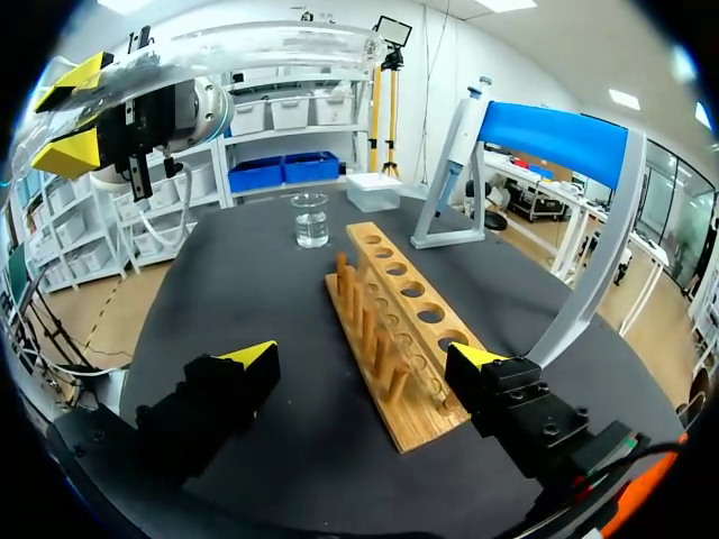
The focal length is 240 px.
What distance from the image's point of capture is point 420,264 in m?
0.38

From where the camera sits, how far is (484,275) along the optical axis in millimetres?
350

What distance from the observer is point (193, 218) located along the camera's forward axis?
168.5 centimetres

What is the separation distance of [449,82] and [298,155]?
1933 millimetres

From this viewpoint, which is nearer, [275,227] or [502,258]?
[502,258]

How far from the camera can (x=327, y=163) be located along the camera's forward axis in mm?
1633

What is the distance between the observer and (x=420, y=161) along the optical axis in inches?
97.19

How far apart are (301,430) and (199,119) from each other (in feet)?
1.02

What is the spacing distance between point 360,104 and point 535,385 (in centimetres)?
228.7

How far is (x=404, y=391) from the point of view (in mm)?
184

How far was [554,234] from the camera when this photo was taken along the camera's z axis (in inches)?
92.84

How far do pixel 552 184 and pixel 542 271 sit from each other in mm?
1611

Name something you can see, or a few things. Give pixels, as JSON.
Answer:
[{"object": "wooden rack", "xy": [399, 326]}]

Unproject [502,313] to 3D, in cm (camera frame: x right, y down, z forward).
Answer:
(18.7, 7.0, 27.6)

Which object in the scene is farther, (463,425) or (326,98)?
(326,98)

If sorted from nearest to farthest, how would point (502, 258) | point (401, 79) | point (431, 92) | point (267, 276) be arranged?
point (267, 276)
point (502, 258)
point (401, 79)
point (431, 92)

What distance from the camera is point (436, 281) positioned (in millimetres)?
339

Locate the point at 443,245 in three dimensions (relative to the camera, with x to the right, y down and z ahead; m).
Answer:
(0.148, -0.031, 0.428)
